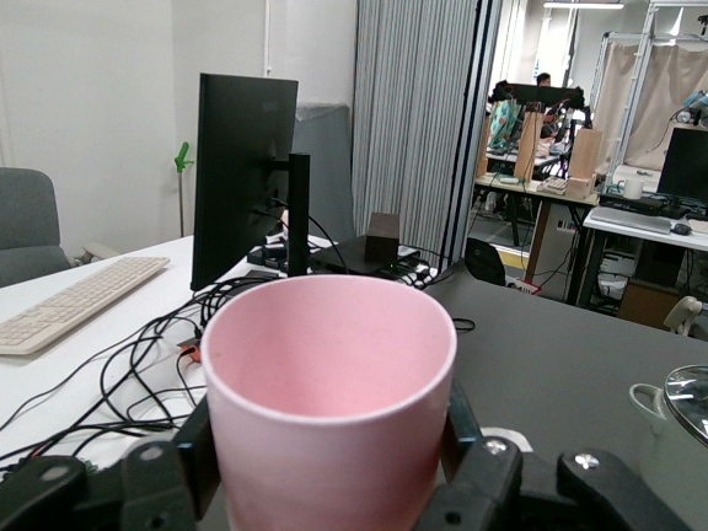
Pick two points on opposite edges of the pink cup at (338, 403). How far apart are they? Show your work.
Real size: about 5.6 cm
Edge pixels: (209, 403), (446, 403)
Size in the image = 446 - 209 = 237 px
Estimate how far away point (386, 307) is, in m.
0.152
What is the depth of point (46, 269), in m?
1.496
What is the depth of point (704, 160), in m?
2.232
